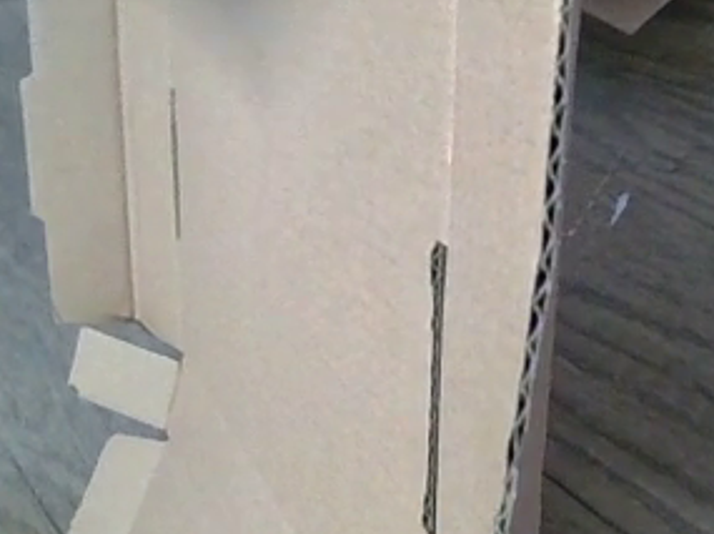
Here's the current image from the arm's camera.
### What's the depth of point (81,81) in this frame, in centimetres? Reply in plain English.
Its depth is about 32.5 centimeters.

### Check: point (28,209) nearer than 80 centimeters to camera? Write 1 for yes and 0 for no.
1

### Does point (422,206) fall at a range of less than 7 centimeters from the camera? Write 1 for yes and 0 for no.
0

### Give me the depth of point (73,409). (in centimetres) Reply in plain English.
Point (73,409) sits about 42.5 centimeters away.

